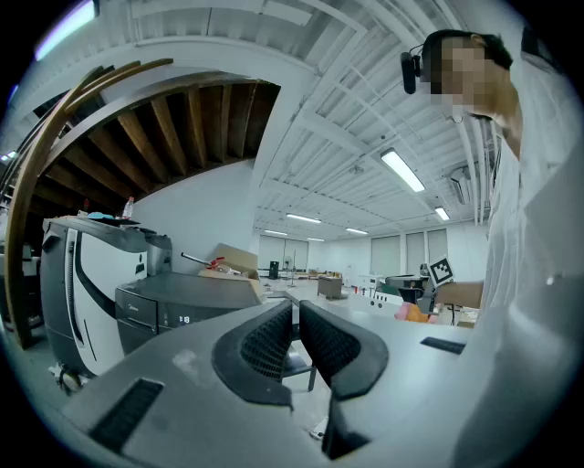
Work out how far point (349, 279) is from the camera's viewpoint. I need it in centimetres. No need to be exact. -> 512
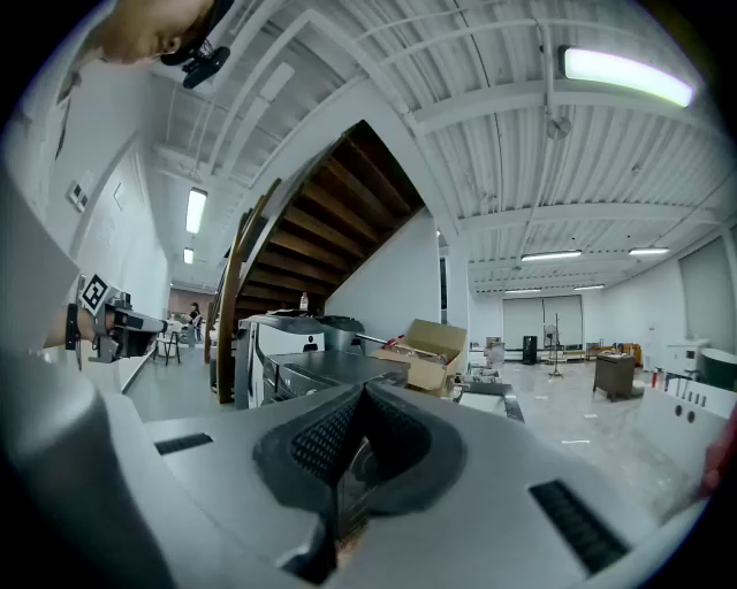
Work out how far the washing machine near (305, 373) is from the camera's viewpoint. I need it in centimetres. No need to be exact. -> 62
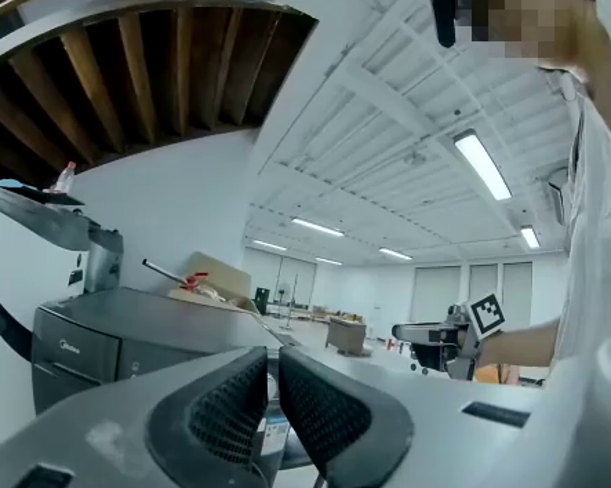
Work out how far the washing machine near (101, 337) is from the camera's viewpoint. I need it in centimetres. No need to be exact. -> 24
